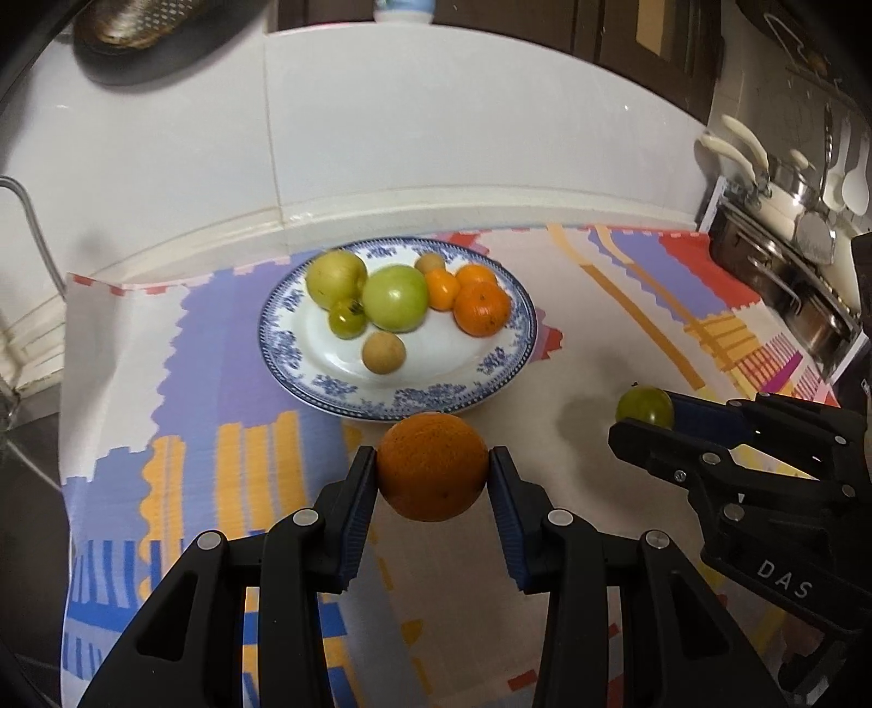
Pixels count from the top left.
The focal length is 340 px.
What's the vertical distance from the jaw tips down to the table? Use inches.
2.0 inches
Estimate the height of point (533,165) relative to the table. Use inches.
3.5 inches
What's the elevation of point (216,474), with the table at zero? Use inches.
0.0 inches
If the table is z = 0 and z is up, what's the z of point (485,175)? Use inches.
2.9 inches
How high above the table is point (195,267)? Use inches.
1.0 inches
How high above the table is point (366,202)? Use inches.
1.9 inches
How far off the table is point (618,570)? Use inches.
3.7 inches
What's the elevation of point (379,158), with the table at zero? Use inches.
3.8 inches
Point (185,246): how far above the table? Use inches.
1.8 inches
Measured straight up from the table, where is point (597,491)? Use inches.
0.0 inches
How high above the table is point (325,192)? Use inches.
2.6 inches
